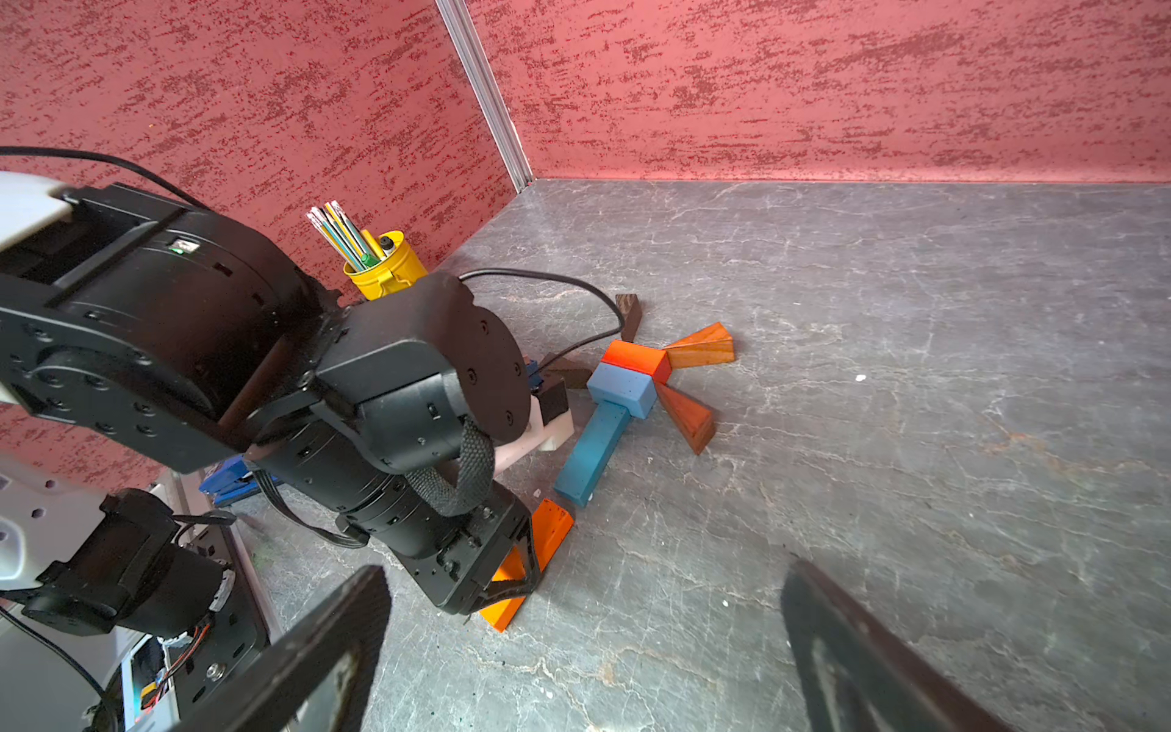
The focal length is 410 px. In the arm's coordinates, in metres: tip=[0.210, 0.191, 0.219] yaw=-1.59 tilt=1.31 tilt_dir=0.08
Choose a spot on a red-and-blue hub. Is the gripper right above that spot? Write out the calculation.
Red-and-blue hub: at (628, 374)
Going straight down, the gripper lands: below the picture
Error right in the picture ≈ -0.015 m
Error up in the picture ≈ 0.239 m
Picture right, in the arm's axes = (cos(yaw), sin(yaw)) = (cos(-1.59), sin(-1.59)) = (-0.019, -1.000)
Picture up, in the arm's axes = (-sin(yaw), cos(yaw)) = (1.000, -0.019)
Move = error right × picture right + error up × picture up = -0.015 × (-0.019, -1.000) + 0.239 × (1.000, -0.019) = (0.239, 0.010) m
New position = tip + move = (0.210, 0.191) + (0.239, 0.010) = (0.449, 0.201) m
Distance to move = √(0.239² + 0.010²) = 0.239 m
Lined up (within 0.02 m)? 0.239 ≥ 0.02, so no
